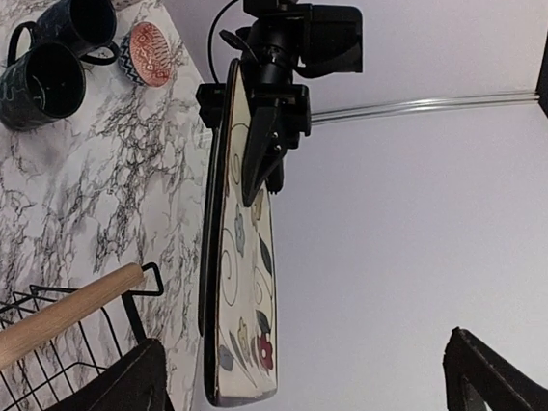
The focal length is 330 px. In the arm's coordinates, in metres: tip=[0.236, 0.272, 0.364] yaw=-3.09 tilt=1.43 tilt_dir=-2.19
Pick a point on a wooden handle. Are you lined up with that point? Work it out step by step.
Wooden handle: pixel (40, 328)
Where the gripper would land if lowered straight down: left of the picture
Gap right in the picture ≈ 0.016 m
Gap up in the picture ≈ -0.004 m
Picture right, in the arm's axes = (cos(yaw), sin(yaw)) = (cos(-3.09), sin(-3.09)) = (-0.999, -0.052)
Picture up, in the arm's axes = (-sin(yaw), cos(yaw)) = (0.052, -0.999)
Move = gap right * picture right + gap up * picture up = 0.016 * (-0.999, -0.052) + (-0.004) * (0.052, -0.999) = (-0.016, 0.003) m
Goal = tip + move = (0.236, 0.272) + (-0.016, 0.003) = (0.220, 0.275) m
Length of the move = sqrt((-0.016)^2 + 0.003^2) = 0.016 m
Lined up (within 0.02 m)? 0.016 < 0.02, so yes
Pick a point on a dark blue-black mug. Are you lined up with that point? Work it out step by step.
Dark blue-black mug: pixel (43, 82)
Where the gripper would land if lowered straight down: left of the picture
Gap right in the picture ≈ 0.038 m
Gap up in the picture ≈ 0.257 m
Picture right, in the arm's axes = (cos(yaw), sin(yaw)) = (cos(-3.09), sin(-3.09)) = (-0.999, -0.052)
Picture up, in the arm's axes = (-sin(yaw), cos(yaw)) = (0.052, -0.999)
Move = gap right * picture right + gap up * picture up = 0.038 * (-0.999, -0.052) + 0.257 * (0.052, -0.999) = (-0.025, -0.259) m
Goal = tip + move = (0.236, 0.272) + (-0.025, -0.259) = (0.211, 0.013) m
Length of the move = sqrt((-0.025)^2 + (-0.259)^2) = 0.260 m
Lined up (within 0.02 m)? 0.260 >= 0.02, so no
